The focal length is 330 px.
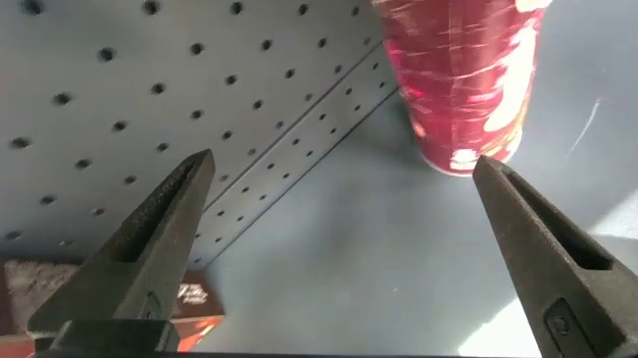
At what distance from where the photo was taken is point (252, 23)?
152 mm

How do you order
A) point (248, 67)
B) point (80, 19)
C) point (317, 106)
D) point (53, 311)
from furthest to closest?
1. point (317, 106)
2. point (248, 67)
3. point (80, 19)
4. point (53, 311)

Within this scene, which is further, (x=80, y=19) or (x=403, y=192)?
(x=403, y=192)

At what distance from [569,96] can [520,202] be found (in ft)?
0.525

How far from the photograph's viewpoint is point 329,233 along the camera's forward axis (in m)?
0.242

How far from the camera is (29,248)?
0.534ft

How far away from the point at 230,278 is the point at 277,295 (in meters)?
0.045

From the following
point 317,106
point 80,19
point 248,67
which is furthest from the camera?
point 317,106

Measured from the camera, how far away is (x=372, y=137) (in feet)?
0.830

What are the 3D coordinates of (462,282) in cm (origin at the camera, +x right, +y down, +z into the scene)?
(8.7, 6.3, 20.1)

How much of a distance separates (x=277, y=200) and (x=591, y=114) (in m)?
0.218

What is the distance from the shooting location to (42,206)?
0.152 meters

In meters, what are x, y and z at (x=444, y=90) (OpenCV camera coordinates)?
(0.056, -0.040, 0.149)

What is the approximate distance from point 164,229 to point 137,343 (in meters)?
0.033

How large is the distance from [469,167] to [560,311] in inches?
5.36

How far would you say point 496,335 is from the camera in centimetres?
18.6

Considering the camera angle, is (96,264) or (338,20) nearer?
(96,264)

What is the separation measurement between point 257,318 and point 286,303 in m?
0.026

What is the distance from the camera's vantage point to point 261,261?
0.256 m

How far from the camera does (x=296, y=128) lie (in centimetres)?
22.0

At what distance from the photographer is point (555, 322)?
0.082 metres

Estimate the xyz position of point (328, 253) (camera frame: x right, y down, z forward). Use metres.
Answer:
(0.007, 0.053, 0.237)

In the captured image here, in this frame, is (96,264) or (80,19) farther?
(80,19)
